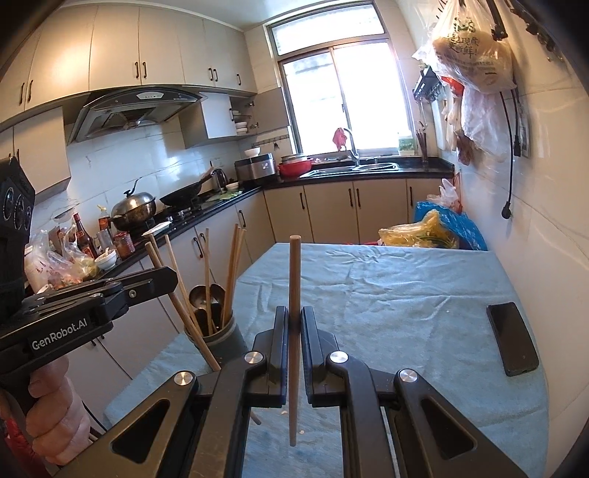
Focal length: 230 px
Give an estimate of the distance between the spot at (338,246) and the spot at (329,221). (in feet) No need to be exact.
3 ft

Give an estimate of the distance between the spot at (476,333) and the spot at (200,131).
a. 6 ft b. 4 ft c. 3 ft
a

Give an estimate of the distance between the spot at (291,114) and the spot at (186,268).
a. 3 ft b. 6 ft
b

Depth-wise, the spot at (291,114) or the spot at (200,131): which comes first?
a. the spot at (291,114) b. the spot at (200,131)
b

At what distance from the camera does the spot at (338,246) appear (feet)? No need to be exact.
2 ft

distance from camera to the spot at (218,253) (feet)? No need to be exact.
4 ft

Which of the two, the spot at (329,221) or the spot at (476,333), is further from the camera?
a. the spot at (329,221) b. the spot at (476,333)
a

